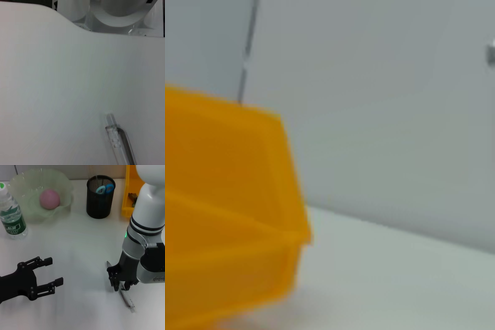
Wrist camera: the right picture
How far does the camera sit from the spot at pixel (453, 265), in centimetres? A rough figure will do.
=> Maybe 80 centimetres.
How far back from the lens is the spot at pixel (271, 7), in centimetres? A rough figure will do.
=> Looks like 91 centimetres.
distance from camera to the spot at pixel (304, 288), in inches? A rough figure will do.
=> About 27 inches.
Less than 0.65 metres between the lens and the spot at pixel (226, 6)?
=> no
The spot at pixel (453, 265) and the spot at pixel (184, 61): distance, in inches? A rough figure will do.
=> About 11 inches.
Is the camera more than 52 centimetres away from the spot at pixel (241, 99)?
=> yes
